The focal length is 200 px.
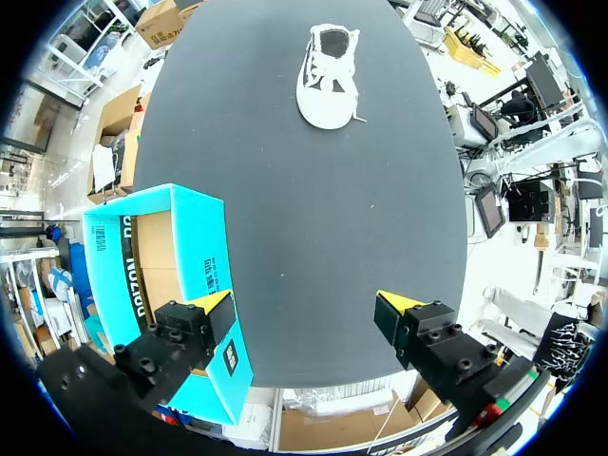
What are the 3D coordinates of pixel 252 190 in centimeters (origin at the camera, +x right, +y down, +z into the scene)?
(-8.6, -5.2, 31.0)

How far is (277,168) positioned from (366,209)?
0.16 m

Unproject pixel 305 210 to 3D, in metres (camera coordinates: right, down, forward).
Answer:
(-0.001, -0.019, 0.313)

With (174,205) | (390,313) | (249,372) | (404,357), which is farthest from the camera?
(249,372)

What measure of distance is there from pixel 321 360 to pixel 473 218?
102.3 cm

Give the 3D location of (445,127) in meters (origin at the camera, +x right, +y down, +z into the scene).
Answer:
(0.300, -0.205, 0.321)

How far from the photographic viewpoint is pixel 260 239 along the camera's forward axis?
12.25 inches

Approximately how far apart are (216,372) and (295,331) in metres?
0.17

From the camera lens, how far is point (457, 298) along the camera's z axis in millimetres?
323

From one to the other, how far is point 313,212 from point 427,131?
11.18 inches

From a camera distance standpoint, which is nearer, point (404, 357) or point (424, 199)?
point (404, 357)

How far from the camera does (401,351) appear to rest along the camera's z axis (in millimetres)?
72

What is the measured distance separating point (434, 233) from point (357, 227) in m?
0.16

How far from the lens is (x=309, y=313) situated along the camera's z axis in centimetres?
31.5

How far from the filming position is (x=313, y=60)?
0.24 metres

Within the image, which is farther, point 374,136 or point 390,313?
point 374,136

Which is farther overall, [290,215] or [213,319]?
[290,215]

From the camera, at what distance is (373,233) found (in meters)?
0.32

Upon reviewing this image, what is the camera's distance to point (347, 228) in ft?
1.03

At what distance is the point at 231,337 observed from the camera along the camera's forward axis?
258mm

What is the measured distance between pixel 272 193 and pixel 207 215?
108 millimetres

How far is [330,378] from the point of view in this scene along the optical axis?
31.7 cm

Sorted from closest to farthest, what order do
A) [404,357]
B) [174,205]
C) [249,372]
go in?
[404,357], [174,205], [249,372]
